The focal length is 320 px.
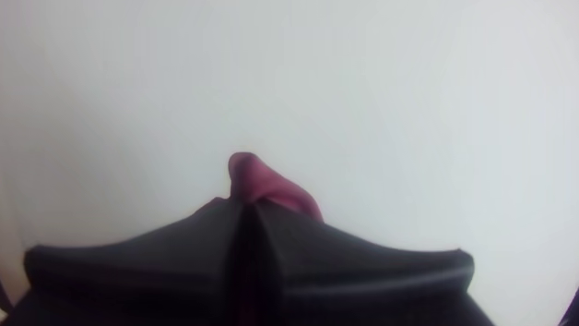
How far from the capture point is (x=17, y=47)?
0.605 meters

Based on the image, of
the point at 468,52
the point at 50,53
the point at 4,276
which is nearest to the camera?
the point at 468,52

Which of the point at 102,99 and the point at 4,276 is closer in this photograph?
the point at 102,99

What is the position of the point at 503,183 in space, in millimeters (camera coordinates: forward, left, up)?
(517, -421, -54)

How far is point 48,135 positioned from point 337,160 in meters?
0.729

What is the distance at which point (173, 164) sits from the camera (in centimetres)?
61.1

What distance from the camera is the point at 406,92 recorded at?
50.3 centimetres

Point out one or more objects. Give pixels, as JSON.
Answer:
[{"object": "t-shirt", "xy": [269, 186]}]

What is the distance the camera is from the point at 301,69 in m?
0.519

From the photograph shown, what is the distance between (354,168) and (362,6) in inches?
10.93

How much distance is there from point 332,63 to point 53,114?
0.690 m

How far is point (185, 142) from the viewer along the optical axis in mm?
592

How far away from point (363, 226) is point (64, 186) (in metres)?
0.747

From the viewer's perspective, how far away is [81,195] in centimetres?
69.1

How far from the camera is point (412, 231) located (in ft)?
1.878

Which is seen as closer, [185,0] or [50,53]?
[185,0]

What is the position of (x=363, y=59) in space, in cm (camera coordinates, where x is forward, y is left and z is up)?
(49.8, -12.7, 16.8)

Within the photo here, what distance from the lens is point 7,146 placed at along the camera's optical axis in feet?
2.359
